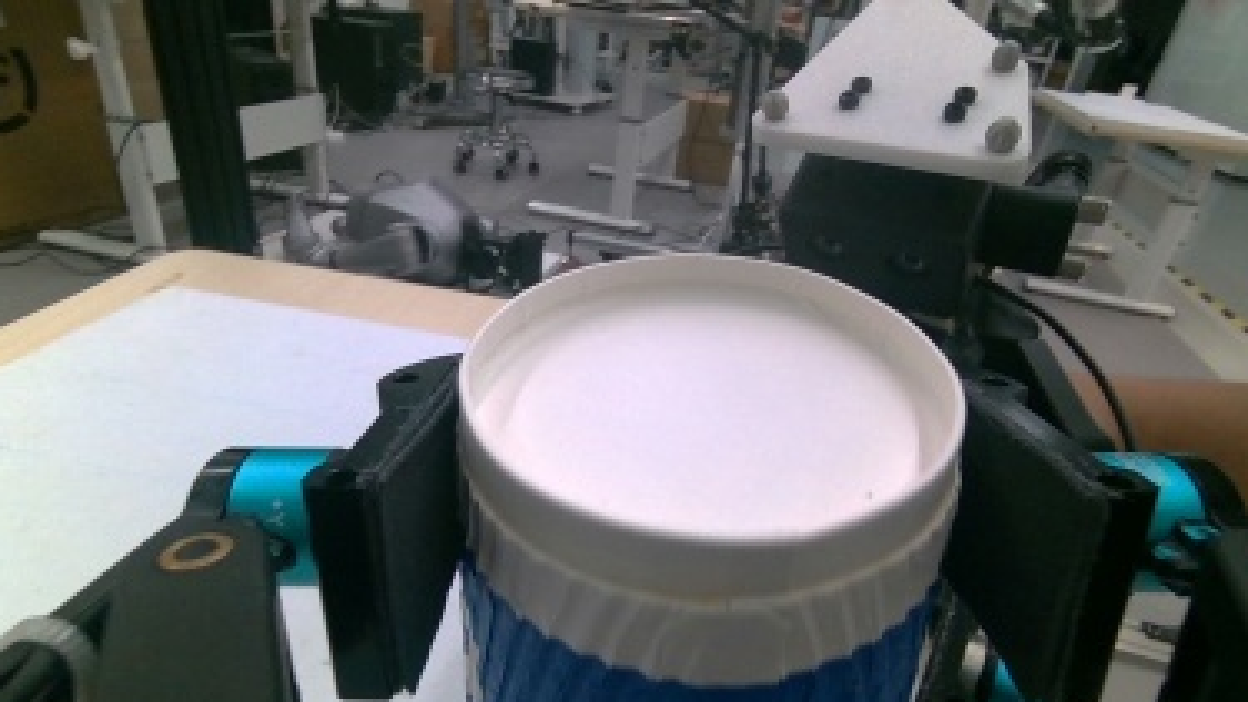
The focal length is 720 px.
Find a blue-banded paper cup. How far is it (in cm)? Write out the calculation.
Position in the image: (710, 430)
Edge pixels: (470, 527), (946, 527)
Apparent span = 946 - 470 = 476 px
Actual span ≈ 5.3 cm
Distance from the camera = focal length · actual span / apparent span = 720 · 5.3 / 476 = 8.0 cm
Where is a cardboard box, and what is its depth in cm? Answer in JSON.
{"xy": [14, 154], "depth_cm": 191.5}
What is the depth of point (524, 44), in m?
4.410
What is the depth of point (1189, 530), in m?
0.075
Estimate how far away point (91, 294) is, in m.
0.510
